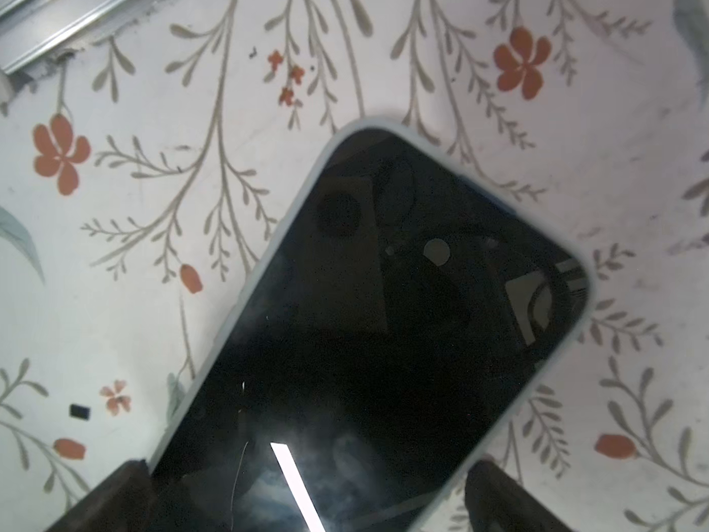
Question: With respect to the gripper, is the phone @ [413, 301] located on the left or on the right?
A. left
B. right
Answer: B

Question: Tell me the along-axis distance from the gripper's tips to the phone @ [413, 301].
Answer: 0.5 inches

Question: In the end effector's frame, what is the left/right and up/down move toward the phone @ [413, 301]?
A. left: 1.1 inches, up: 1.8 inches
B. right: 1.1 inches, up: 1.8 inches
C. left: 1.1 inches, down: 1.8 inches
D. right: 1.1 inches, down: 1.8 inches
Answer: B

